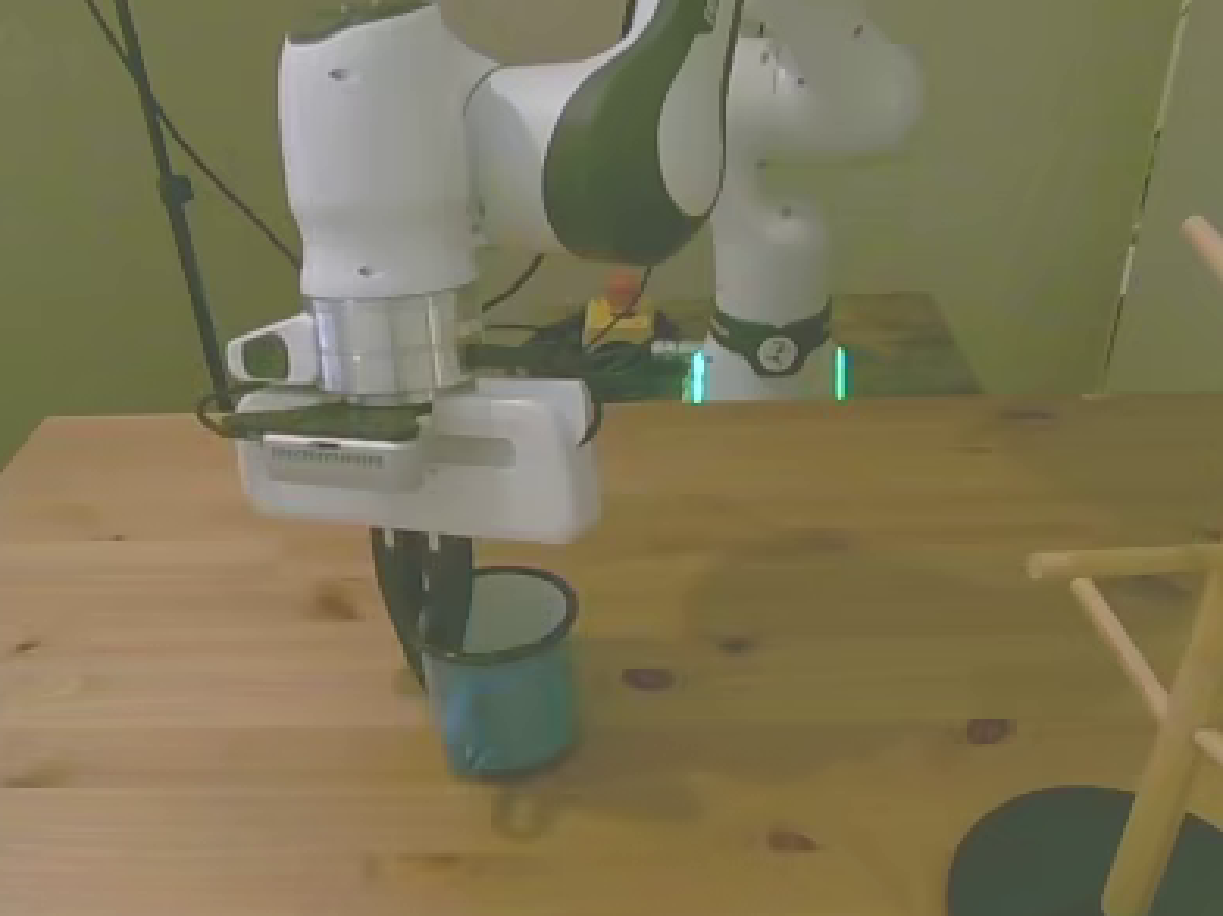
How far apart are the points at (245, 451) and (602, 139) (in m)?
0.26
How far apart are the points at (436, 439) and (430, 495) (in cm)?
3.0
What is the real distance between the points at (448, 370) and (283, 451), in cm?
11.7
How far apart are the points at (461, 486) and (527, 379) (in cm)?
6.4
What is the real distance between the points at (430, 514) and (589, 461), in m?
0.09
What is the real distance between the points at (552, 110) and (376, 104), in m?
0.09
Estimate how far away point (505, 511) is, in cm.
61.2
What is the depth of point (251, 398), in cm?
64.3
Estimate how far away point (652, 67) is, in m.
0.58
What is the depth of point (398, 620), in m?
0.67
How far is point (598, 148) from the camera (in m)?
0.57
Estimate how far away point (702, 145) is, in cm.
58.9
